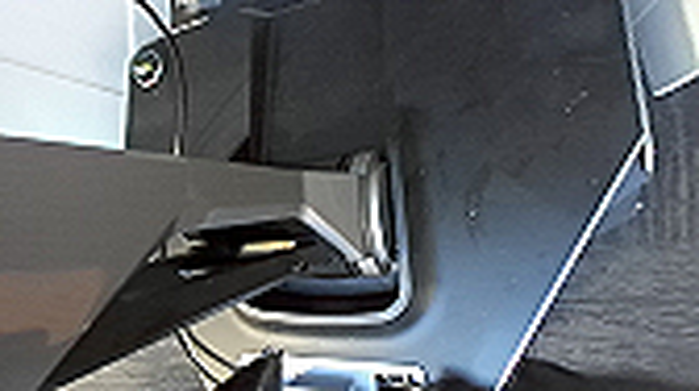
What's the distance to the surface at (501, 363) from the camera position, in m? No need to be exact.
0.35 m.

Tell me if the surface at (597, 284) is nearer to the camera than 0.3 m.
No.

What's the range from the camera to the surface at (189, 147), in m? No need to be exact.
0.51 m.

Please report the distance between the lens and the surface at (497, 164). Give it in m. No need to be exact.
0.37 m.

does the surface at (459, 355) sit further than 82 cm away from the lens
No.

